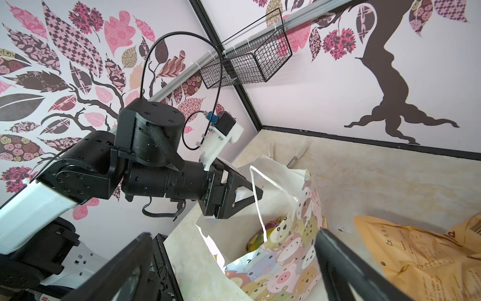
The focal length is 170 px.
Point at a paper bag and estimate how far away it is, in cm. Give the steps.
Pixel: (276, 273)
Endpoints: (233, 280), (313, 183)
Span in the image = √((313 − 233)² + (280 − 183)²) = 126 px
Real span ≈ 18.8 cm
Distance = focal length × real span / span in the image = 170 × 18.8 / 126 = 25.4 cm
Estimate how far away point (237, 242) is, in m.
0.416
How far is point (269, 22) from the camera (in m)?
0.567
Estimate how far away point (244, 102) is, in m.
0.926
